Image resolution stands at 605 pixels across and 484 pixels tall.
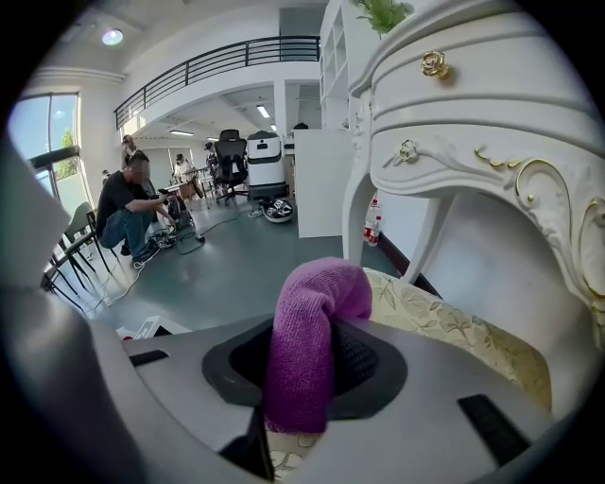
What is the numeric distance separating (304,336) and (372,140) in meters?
0.317

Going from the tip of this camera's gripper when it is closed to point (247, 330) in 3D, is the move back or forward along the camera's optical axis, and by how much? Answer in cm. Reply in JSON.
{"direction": "back", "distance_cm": 3.3}

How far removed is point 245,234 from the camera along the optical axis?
4.000 feet

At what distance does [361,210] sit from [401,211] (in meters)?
0.520

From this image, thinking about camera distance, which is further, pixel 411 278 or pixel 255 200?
pixel 255 200

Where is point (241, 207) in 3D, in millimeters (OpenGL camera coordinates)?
(-904, 505, -1906)

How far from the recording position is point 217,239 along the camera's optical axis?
118.2cm

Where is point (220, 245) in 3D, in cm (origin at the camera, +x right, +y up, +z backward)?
(-71.0, -2.1, -110.1)

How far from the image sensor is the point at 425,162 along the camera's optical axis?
0.122 metres

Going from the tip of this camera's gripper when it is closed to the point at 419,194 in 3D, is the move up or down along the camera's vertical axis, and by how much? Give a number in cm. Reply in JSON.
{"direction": "up", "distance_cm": 11.5}

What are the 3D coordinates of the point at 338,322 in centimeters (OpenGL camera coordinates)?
(2.3, -5.3, -8.6)

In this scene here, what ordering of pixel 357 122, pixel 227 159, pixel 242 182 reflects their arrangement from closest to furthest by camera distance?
pixel 357 122, pixel 227 159, pixel 242 182

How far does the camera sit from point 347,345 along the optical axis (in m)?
0.072

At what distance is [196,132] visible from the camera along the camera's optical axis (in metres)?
3.475

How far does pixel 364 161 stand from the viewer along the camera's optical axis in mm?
293

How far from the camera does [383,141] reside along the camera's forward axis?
180mm

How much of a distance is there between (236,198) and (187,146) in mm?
4490

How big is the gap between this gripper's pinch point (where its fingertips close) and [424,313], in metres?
0.131

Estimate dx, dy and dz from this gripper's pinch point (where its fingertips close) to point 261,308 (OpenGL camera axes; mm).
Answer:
(-199, -259, -518)

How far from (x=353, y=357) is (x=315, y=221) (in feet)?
3.262

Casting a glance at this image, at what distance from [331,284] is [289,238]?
40.56 inches

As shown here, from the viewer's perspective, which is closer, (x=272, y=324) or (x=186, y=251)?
(x=272, y=324)

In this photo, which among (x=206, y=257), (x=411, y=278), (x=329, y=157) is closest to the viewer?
(x=411, y=278)

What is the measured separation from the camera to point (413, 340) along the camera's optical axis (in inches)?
2.16

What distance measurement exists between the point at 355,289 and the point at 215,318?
0.740m

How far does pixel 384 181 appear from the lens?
7.88 inches

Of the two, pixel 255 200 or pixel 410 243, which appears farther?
pixel 255 200
